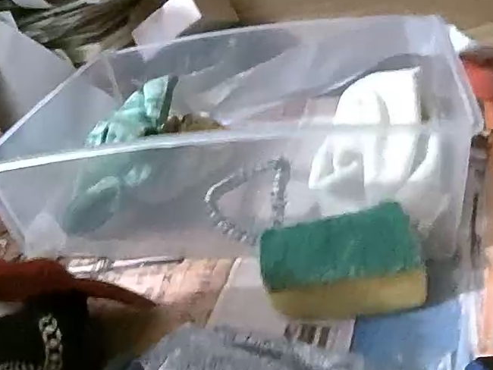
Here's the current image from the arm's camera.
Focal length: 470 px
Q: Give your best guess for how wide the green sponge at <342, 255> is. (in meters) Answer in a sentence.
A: Width-wise, the green sponge at <342, 255> comes in at 0.043 meters.
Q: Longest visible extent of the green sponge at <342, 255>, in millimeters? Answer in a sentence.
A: In real life, the green sponge at <342, 255> is about 62 millimeters long.
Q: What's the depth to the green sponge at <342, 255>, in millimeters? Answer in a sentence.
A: The green sponge at <342, 255> is at a depth of 181 millimeters.
